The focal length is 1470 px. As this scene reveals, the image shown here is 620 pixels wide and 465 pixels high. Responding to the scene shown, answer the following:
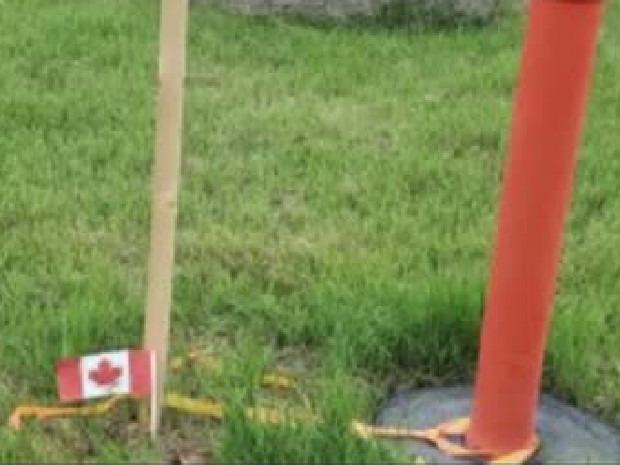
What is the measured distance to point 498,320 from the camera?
2559 mm

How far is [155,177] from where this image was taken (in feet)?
8.53

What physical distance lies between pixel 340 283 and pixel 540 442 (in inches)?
29.6

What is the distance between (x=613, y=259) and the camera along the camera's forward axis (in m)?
3.56

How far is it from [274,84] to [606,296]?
6.01 feet

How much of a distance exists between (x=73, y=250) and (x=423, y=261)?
826 mm

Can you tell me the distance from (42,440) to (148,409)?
196 millimetres

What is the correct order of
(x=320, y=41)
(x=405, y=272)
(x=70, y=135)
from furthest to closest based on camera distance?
(x=320, y=41)
(x=70, y=135)
(x=405, y=272)

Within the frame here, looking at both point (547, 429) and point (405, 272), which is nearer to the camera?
point (547, 429)

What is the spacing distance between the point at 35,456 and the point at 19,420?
0.38ft

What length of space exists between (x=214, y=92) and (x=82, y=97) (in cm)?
46

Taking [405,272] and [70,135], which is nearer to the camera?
[405,272]

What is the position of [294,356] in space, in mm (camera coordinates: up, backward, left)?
(-258, -3064, 32)

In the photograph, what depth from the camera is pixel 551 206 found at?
2458 millimetres

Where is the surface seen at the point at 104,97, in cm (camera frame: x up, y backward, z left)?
(42, -453, 64)

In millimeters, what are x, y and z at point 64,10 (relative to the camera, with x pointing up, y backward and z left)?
(846, -5545, 933)

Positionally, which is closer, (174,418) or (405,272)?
(174,418)

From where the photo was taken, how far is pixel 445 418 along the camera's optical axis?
2.80m

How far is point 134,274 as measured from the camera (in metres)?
3.37

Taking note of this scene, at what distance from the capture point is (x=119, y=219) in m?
3.66

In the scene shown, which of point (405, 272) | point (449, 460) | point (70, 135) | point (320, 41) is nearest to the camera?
point (449, 460)

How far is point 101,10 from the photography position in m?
5.56

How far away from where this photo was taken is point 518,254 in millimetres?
2496
